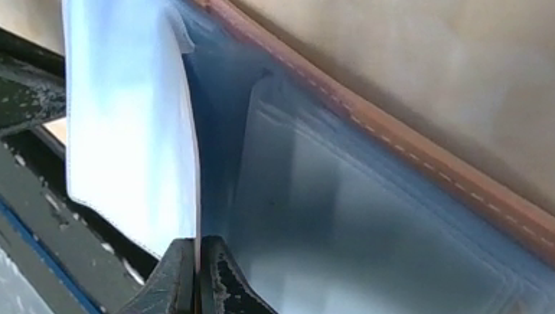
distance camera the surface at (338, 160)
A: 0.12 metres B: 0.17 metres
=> A
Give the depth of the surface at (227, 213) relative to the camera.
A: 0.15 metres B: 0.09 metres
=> A
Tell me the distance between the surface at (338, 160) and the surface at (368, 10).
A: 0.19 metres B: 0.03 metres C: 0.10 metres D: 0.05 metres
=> B
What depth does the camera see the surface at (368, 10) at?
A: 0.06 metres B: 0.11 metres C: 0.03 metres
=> B
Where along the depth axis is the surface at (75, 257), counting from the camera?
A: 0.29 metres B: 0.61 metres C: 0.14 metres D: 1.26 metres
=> A
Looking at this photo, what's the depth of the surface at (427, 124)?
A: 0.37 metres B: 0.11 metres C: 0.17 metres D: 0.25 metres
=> B
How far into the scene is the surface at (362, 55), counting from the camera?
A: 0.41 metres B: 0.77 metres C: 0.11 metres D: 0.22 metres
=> C
